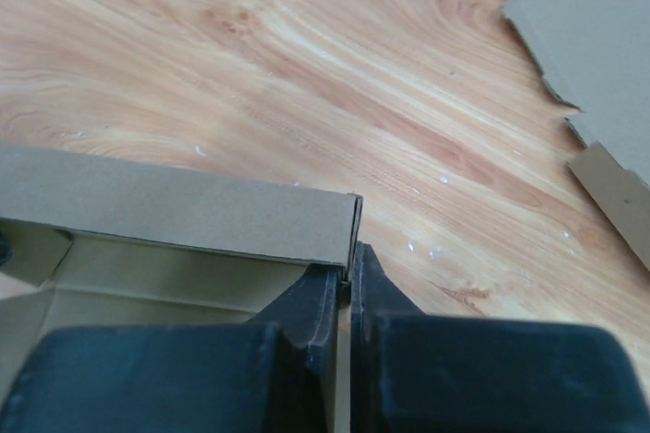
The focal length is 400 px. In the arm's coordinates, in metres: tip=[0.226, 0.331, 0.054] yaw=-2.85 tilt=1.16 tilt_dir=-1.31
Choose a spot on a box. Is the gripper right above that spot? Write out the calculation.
Box: at (106, 263)
Where the gripper would land: (326, 257)
Gap right in the picture ≈ -0.100 m
Gap up in the picture ≈ 0.003 m
Picture right, in the arm's axes = (cos(yaw), sin(yaw)) = (cos(-2.85), sin(-2.85)) = (-0.958, -0.287)
Picture up, in the arm's axes = (-sin(yaw), cos(yaw)) = (0.287, -0.958)
Move = gap right × picture right + gap up × picture up = -0.100 × (-0.958, -0.287) + 0.003 × (0.287, -0.958) = (0.097, 0.026) m
New position = tip + move = (0.226, 0.331) + (0.097, 0.026) = (0.323, 0.357) m
Distance to move = √(0.097² + 0.026²) = 0.100 m
Lined up (within 0.02 m)? 0.100 ≥ 0.02, so no
